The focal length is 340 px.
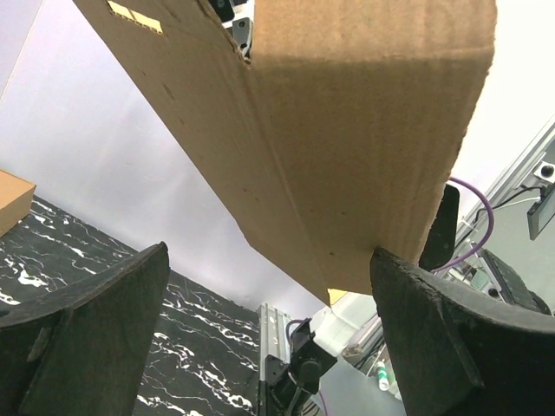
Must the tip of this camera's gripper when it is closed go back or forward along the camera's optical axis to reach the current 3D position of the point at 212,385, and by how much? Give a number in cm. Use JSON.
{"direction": "forward", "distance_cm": 39.6}

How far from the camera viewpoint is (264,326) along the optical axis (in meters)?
0.784

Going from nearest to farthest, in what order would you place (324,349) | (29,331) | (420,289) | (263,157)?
(29,331) → (420,289) → (263,157) → (324,349)

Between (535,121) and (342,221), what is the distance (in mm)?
763

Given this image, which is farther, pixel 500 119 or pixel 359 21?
pixel 500 119

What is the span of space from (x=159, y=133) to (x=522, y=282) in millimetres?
906

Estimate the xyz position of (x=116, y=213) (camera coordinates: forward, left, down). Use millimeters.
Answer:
(790, 361, 8)

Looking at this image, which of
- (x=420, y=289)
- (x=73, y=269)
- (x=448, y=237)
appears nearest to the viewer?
(x=420, y=289)

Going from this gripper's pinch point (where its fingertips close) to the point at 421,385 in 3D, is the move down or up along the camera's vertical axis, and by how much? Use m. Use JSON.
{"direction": "down", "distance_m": 0.031}

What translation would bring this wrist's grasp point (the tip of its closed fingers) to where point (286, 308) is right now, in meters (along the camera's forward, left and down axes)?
(0.738, -0.042, 0.236)

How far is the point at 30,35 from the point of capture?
0.703 metres

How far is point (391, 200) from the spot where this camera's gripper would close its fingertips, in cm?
5.8

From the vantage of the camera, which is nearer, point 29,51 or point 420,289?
point 420,289

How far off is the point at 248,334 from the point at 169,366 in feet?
0.735

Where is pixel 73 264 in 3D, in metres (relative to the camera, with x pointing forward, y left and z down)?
(0.605, 0.355, 0.098)

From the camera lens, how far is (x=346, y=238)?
0.153m

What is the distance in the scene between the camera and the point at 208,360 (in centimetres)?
59.1

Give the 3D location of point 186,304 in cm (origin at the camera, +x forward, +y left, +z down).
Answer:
(69.1, 17.3, 19.2)

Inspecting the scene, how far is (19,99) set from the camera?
735mm

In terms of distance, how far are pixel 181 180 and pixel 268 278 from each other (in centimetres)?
32.0

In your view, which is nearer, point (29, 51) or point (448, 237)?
point (448, 237)

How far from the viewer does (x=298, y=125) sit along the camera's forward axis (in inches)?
4.10

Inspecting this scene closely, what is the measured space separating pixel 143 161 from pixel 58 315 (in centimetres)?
74.2

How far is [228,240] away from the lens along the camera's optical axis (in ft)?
2.662

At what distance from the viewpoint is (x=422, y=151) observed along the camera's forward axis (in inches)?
3.87

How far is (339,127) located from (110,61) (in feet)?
2.528

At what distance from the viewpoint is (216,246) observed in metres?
0.813
